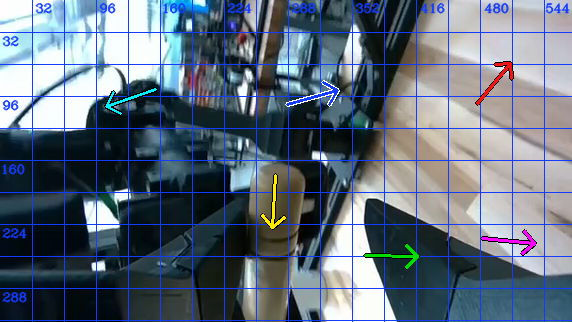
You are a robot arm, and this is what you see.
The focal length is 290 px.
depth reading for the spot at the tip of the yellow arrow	92 mm
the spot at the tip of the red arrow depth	263 mm
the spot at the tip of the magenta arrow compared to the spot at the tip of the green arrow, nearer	The spot at the tip of the green arrow
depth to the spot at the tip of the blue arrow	532 mm
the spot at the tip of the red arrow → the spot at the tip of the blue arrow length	295 mm
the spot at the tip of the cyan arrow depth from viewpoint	257 mm
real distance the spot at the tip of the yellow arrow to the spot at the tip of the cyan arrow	239 mm
